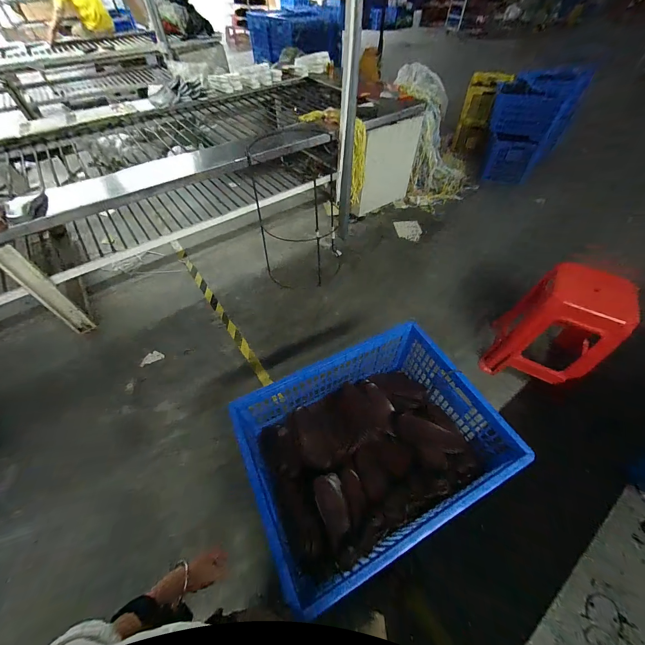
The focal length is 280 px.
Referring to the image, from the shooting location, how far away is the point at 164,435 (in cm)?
145.3

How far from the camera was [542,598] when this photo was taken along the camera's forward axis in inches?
39.02

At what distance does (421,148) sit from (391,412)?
7.605 ft

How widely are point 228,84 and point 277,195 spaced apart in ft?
3.16

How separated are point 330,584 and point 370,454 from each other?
45.8cm

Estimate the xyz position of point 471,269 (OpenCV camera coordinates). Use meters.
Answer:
(1.056, -0.375, 2.004)

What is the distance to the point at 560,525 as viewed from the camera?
1114 millimetres

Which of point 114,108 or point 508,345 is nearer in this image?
point 508,345

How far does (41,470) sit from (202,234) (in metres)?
1.62

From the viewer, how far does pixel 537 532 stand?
1.12m

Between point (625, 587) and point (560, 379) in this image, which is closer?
point (625, 587)

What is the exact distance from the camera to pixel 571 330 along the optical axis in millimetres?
1522

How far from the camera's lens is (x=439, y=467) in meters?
1.09

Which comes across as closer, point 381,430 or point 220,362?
point 381,430

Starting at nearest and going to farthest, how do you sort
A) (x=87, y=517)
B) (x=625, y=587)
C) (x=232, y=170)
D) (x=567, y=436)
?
(x=625, y=587) < (x=87, y=517) < (x=567, y=436) < (x=232, y=170)

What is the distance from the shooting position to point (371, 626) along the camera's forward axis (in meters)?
0.78

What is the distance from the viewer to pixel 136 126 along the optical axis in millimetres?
2000

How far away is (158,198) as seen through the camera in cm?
188.6

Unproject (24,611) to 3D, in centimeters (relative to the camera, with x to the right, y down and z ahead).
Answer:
(-112.5, 109.3, 107.1)

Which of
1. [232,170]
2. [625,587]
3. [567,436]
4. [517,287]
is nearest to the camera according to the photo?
[625,587]

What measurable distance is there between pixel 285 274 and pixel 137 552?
1.70 metres

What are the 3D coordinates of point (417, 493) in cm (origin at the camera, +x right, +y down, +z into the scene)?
(36.2, 65.1, 107.7)

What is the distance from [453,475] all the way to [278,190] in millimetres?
2058
